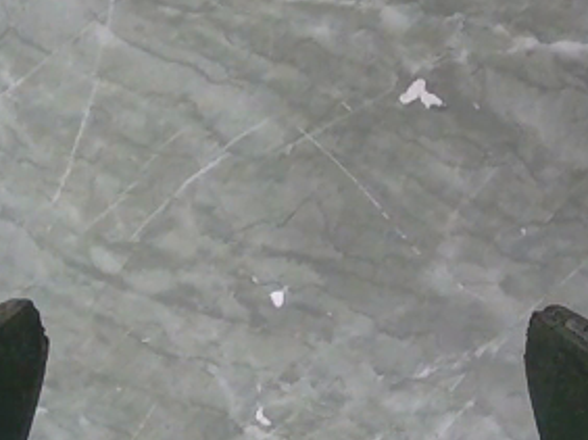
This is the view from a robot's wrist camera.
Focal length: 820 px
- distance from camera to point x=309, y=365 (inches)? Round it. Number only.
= 9
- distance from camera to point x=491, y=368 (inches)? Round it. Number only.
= 9
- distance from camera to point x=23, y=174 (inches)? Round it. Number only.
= 9
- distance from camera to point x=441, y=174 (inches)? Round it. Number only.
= 9
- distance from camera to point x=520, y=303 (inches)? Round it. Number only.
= 9
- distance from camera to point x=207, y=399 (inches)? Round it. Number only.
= 9
